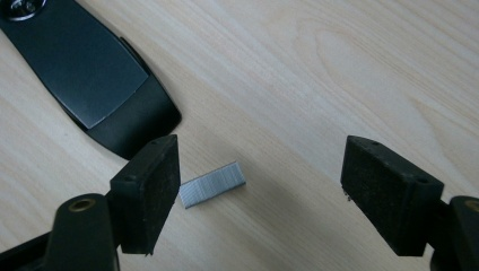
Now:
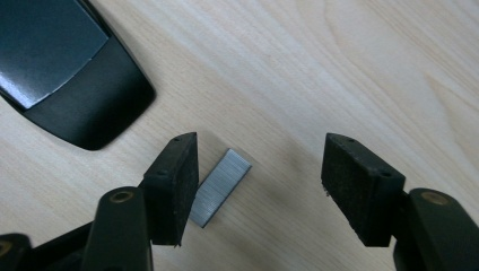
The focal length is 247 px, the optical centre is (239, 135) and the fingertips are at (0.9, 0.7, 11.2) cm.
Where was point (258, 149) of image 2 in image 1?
[264, 162]
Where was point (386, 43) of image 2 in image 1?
[372, 72]
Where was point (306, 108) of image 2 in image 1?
[304, 127]
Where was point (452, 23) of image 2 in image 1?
[430, 54]
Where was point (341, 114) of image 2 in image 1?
[335, 132]
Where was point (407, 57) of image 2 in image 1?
[391, 83]
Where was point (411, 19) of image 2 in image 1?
[393, 52]
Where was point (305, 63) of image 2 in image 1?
[302, 91]
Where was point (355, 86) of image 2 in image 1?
[346, 108]
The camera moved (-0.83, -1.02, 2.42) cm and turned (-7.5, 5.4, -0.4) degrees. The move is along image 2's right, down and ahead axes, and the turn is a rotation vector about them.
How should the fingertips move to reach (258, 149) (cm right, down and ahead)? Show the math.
In image 1: (264, 162)
Lens distortion: small
With the camera's turn undone = (264, 162) rotated by (7.5, -5.4, 0.4) degrees = (240, 130)
Shift in y = 130 - 149 = -19 px
Pixels from centre = 130 - 135 = -5 px
Depth = (focal length * move down - pixels from centre * move ahead) / shift = (247 * (-1.02) - (-5) * 2.42) / (-19) = (-251.94 - (-12.1)) / (-19) = -239.84 / (-19) = 12.6 cm
Right of the camera = (x - centre x) * depth / focal length = (258 - 239) * 12.6 / 247 = 1.0 cm
Down from the camera = (y - centre y) * depth / focal length = (149 - 135) * 12.6 / 247 = 0.7 cm
From the fingertips = (right, down, depth) - fingertips = (1.0, 0.7, 12.6) - (0.9, 0.7, 11.2) = (0.1, 0.0, 1.4) cm
Between the fingers? maybe
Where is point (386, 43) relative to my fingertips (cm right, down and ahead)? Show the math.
In image 1: (372, 72)
Lens distortion: small
With the camera's turn undone = (372, 72) rotated by (7.5, -5.4, 0.4) degrees = (349, 41)
Shift in x = 349 - 386 = -37 px
Pixels from centre = 349 - 239 = 110 px
Depth = (focal length * move right - pixels from centre * move ahead) / shift = (247 * (-0.83) - 110 * 2.42) / (-37) = (-205.01 - 266.2) / (-37) = -471.21 / (-37) = 12.7 cm
Right of the camera: about 7.7 cm
Down from the camera: about -4.8 cm
From the fingertips = (right, down, depth) - fingertips = (7.7, -4.8, 12.7) - (0.9, 0.7, 11.2) = (6.8, -5.5, 1.5) cm
Between the fingers? no
